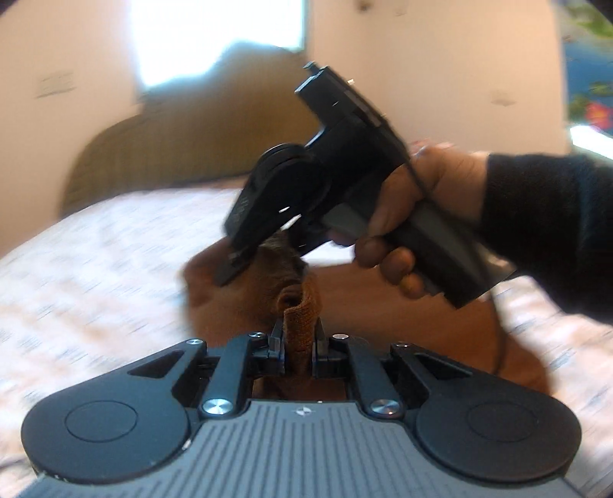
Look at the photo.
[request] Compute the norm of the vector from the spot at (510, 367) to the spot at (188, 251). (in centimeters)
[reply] 45.2 cm
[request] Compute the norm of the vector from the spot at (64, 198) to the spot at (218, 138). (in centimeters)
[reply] 75.9 cm
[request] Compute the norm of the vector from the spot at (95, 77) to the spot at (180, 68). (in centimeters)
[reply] 40.9 cm
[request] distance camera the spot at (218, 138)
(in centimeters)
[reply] 123.2 cm
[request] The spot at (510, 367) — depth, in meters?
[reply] 0.200 m
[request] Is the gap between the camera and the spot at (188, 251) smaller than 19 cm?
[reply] No
